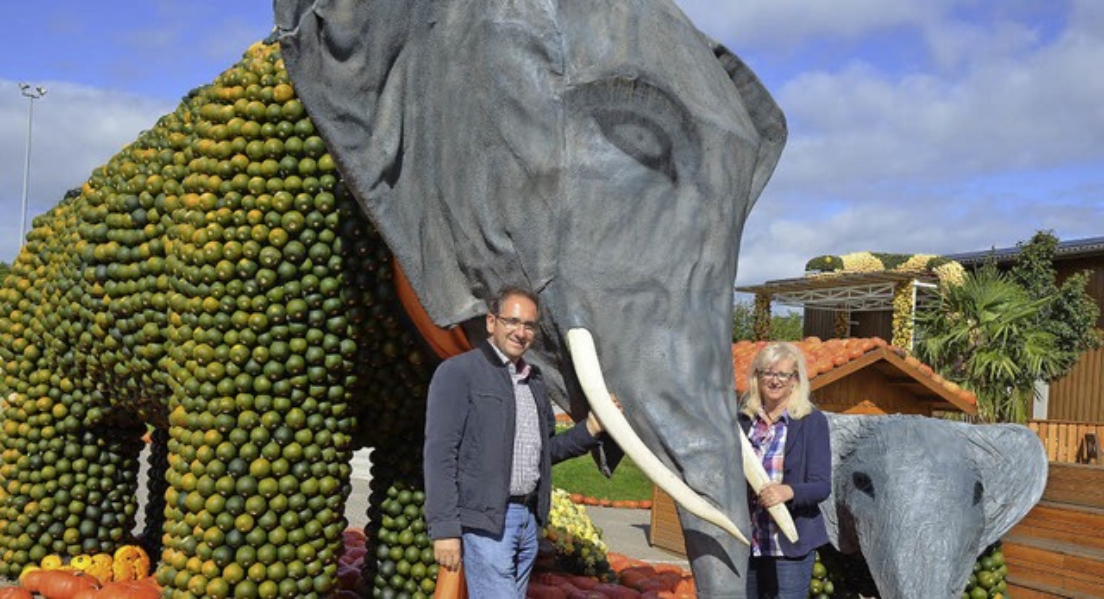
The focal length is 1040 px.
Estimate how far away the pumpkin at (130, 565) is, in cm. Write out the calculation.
Opposite edges: (111, 564), (150, 564)
Physical size ~ 17.9 cm
Size in pixels = 150 - 111 = 39 px
Distance = focal length * physical size / size in pixels = 1040 * 17.9 / 39 = 477.3 cm
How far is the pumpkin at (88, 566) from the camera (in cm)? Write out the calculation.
Opposite edges: (68, 565), (112, 565)
Physical size ~ 19.5 cm
Size in pixels = 112 - 68 = 44 px
Distance = focal length * physical size / size in pixels = 1040 * 19.5 / 44 = 460.9 cm
